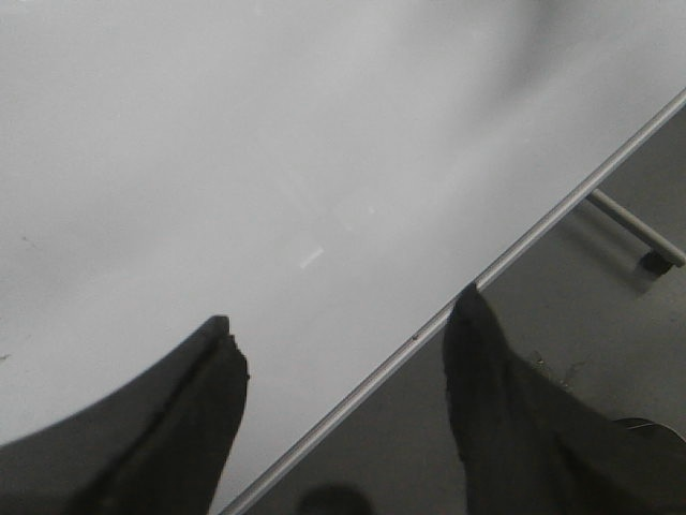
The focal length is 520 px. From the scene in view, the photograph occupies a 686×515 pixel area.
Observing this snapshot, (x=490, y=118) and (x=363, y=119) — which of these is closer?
(x=363, y=119)

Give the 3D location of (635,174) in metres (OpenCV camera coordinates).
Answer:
(0.711, -0.145, 1.294)

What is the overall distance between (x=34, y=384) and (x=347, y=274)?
0.720 ft

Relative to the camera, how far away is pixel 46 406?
319 millimetres

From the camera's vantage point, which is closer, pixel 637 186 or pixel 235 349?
pixel 235 349

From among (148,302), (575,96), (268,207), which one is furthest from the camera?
(575,96)

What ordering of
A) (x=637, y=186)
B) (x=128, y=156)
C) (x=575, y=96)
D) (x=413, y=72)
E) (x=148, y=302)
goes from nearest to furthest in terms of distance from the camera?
(x=128, y=156) → (x=148, y=302) → (x=413, y=72) → (x=575, y=96) → (x=637, y=186)

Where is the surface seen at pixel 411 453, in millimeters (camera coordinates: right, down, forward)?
(140, 458, 1103)

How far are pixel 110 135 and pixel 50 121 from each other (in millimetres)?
29

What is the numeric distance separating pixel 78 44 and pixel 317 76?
14.0 cm

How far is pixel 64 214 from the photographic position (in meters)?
0.29

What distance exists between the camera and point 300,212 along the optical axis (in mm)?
373

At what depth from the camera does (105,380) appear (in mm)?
334

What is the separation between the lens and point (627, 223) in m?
1.20

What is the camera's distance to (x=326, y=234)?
392 mm

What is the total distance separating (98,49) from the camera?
0.27 m

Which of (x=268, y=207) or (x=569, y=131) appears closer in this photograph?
(x=268, y=207)

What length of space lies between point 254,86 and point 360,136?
0.292 ft

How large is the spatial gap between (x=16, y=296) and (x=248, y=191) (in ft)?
0.47

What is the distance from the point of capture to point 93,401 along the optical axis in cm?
33.4

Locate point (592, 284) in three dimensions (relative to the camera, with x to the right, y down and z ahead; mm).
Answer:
(578, 119, 1232)

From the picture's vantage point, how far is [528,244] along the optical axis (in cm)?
50.9

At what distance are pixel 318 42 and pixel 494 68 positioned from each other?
6.25 inches
